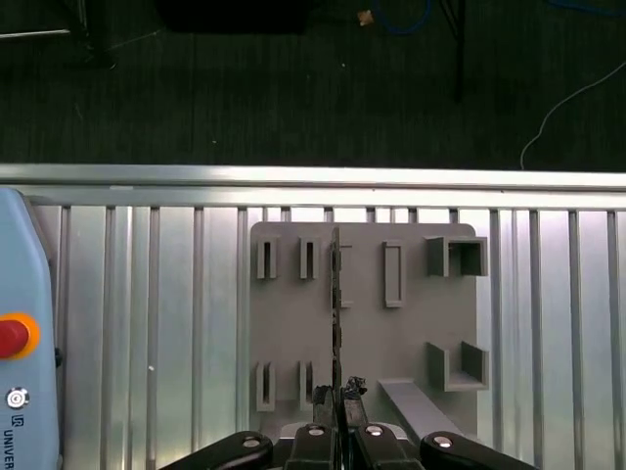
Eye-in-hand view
### How long would a straight line from the slatted metal table at pixel (147, 293) to the grey fixture tray at pixel (410, 322) be?
0.239 metres

### What depth does the camera see the slatted metal table at pixel (147, 293) at?
0.347 metres

### Looking at this photo, what's the depth of the grey fixture tray at pixel (410, 322)?
0.352 metres

